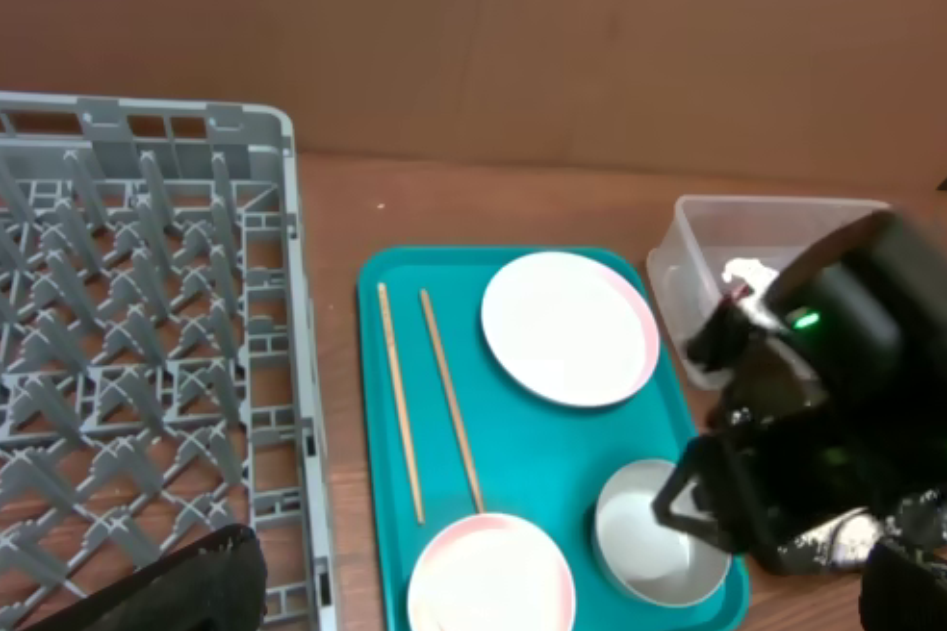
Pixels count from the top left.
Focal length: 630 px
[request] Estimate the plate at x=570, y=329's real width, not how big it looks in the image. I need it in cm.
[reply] Around 19 centimeters across.
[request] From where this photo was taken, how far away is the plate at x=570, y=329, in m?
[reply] 0.65 meters from the camera.
